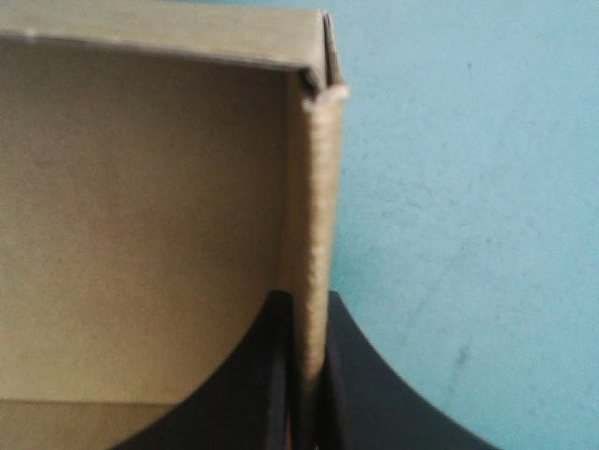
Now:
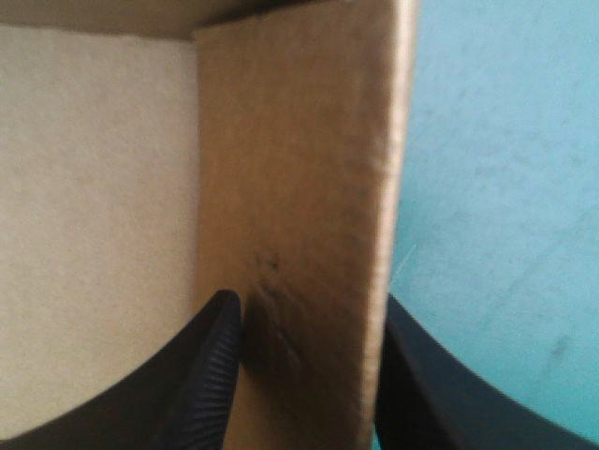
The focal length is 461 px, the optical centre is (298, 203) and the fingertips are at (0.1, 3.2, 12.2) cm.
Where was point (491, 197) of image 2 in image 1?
[395, 234]
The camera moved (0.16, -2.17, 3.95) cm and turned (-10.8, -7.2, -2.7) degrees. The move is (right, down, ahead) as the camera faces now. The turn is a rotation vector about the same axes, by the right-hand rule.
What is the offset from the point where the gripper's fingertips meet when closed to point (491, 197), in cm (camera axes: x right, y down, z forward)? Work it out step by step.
In image 1: (395, 234)
Lens distortion: small
Without the rotation = (395, 234) rotated by (10.8, 7.2, 2.7) degrees = (459, 152)
Parallax in y = 152 - 197 = -45 px
Pixels from centre = 152 - 203 = -51 px
Depth = (focal length × move down - pixels from centre × move ahead) / parallax = (461 × (-2.17) - (-51) × 3.95) / (-45) = (-1000.37 - (-201.45)) / (-45) = -798.92 / (-45) = 17.8 cm
Right of the camera = (x - centre x) × depth / focal length = (491 - 298) × 17.8 / 461 = 7.5 cm
Down from the camera = (y - centre y) × depth / focal length = (197 - 203) × 17.8 / 461 = -0.2 cm
Offset = (right, down, depth) - fingertips = (7.5, -0.2, 17.8) - (0.1, 3.2, 12.2) = (7.4, -3.4, 5.6) cm
Between the fingers? no
